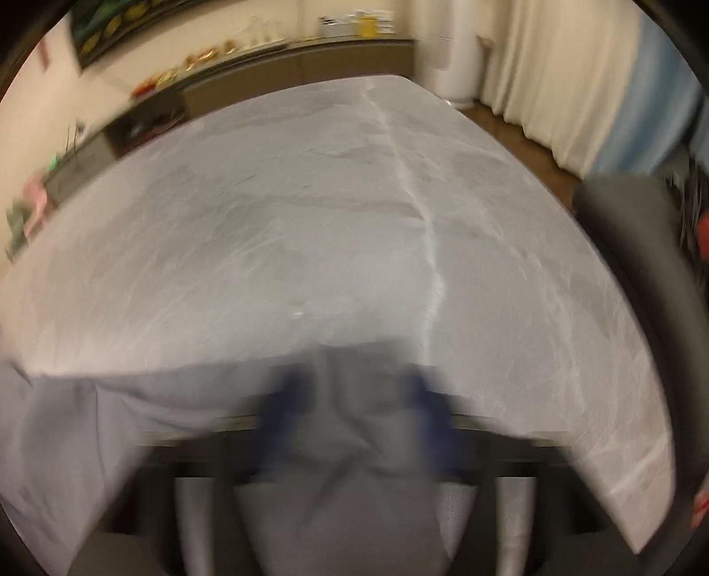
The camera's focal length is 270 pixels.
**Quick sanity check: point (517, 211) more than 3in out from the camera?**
Yes

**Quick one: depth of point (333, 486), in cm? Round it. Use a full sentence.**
In this image, the depth of point (333, 486) is roughly 10cm.

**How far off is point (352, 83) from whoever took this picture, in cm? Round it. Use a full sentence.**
The estimated depth of point (352, 83) from the camera is 34cm.

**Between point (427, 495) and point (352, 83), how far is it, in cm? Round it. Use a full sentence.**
Between point (352, 83) and point (427, 495), the distance is 50cm.

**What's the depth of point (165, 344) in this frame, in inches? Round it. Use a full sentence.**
Point (165, 344) sits 6in from the camera.

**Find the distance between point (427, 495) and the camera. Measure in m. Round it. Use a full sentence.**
Point (427, 495) appears at a camera distance of 0.10m.

